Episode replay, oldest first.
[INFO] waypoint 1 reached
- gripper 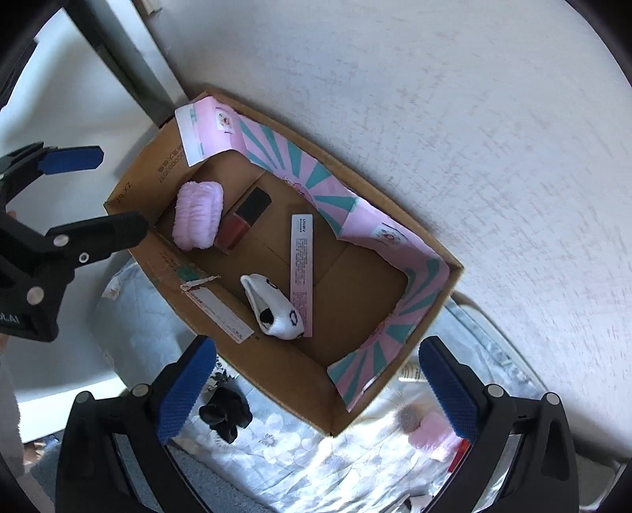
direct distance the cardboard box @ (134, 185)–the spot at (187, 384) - 26.7 centimeters.
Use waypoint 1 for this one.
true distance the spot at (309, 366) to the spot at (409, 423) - 16.0 centimeters.
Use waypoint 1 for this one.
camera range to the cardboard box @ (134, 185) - 22.0 centimeters.
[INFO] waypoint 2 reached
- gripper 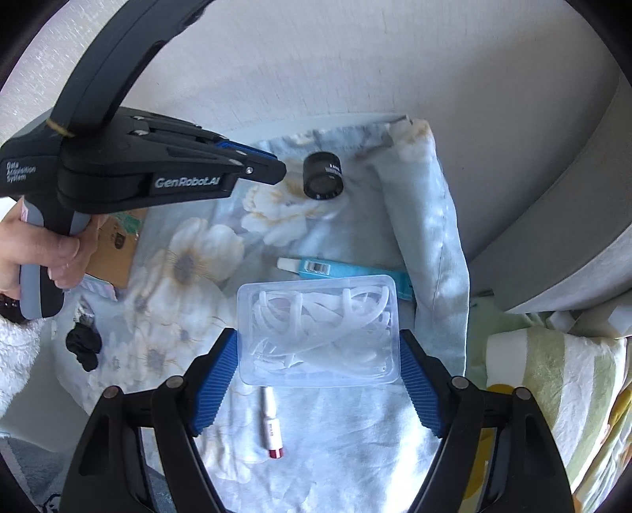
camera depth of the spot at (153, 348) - 19.6 centimeters.
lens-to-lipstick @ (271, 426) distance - 16.1 centimeters.
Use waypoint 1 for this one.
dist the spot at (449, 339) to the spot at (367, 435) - 16.2 centimeters.
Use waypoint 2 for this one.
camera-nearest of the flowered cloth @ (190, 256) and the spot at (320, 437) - The spot at (320, 437).
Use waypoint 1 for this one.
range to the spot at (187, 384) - 6.9 centimeters.
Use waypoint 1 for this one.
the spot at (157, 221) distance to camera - 28.5 centimeters.
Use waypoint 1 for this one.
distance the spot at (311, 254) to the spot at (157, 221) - 22.2 centimeters.
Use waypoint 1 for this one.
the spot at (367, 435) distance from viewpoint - 24.3 centimeters.
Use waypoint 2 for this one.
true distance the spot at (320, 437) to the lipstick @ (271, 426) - 4.0 centimeters.
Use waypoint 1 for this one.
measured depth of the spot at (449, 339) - 27.3 centimeters.
